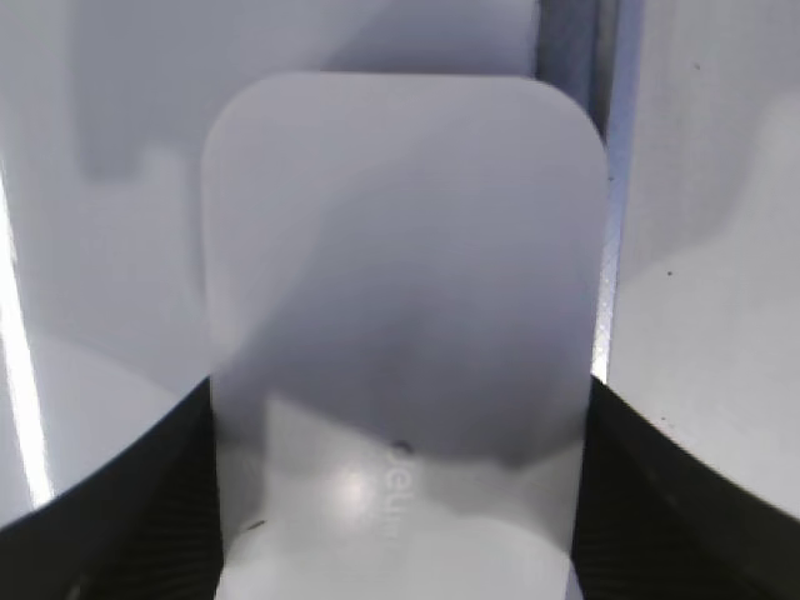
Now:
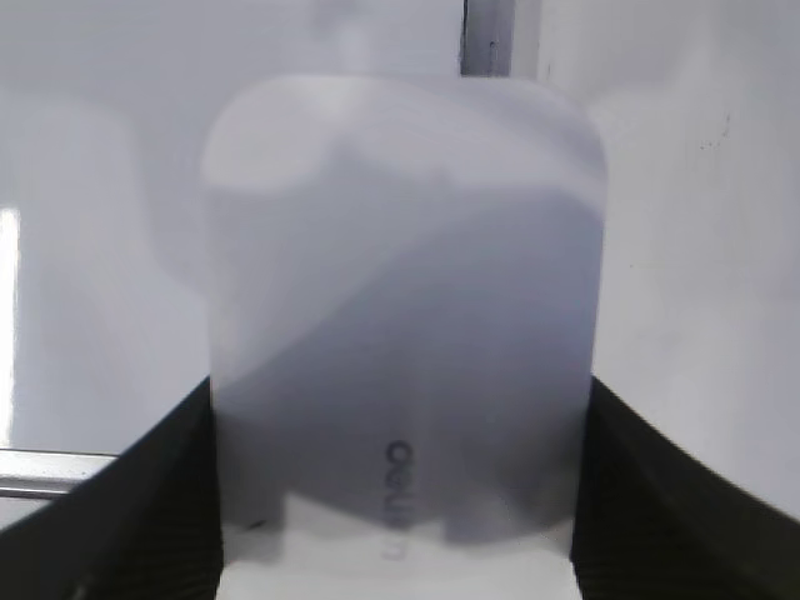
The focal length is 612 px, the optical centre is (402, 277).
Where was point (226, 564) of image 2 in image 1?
moved
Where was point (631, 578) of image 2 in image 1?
on the gripper
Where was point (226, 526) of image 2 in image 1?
on the gripper
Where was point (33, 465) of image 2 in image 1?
out of view
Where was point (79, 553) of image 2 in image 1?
on the gripper
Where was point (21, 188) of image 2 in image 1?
out of view
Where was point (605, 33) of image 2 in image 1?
out of view
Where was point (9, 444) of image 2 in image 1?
out of view
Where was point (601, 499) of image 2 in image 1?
on the gripper
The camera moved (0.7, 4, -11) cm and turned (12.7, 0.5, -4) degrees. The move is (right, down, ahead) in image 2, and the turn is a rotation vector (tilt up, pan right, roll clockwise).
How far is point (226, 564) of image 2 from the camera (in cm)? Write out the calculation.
Same point in image 1: it moved, so can't triangulate
Depth ≈ 11.4 cm
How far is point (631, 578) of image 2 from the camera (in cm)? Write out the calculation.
Same point in image 1: it moves with the camera, so can't triangulate
Depth ≈ 8.1 cm
